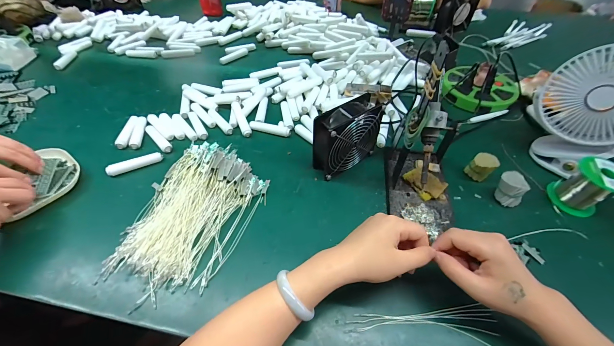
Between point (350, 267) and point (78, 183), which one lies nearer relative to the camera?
point (350, 267)

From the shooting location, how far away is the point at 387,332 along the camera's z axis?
31.4 centimetres

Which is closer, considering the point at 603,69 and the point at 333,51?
the point at 603,69

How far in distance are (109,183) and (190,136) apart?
0.163 metres

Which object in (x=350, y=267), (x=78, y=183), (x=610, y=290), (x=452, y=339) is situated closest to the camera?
(x=350, y=267)

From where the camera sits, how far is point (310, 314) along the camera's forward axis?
284mm

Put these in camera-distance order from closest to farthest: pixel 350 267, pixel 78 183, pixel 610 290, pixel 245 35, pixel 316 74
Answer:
pixel 350 267 → pixel 610 290 → pixel 78 183 → pixel 316 74 → pixel 245 35

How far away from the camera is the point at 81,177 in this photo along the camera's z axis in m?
0.464

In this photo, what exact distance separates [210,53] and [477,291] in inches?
33.24

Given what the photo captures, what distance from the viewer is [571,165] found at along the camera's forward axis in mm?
462

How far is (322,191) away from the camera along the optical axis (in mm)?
453

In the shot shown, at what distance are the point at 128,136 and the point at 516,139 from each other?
799 mm

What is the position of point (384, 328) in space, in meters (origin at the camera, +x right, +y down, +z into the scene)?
(0.095, 0.190, 0.317)

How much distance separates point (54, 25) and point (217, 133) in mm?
822

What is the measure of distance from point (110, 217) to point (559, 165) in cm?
79.2

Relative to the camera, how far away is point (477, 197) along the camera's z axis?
44.5 cm

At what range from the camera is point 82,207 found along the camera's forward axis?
43.1 centimetres

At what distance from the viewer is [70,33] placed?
85.9 centimetres

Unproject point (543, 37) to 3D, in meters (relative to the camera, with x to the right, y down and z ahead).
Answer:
(0.757, -0.432, 0.827)

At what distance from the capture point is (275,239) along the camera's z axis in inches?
15.55

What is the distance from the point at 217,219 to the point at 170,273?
3.65 inches

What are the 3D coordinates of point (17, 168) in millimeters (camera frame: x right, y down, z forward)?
(-498, -7, 445)

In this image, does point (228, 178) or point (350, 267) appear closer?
point (350, 267)
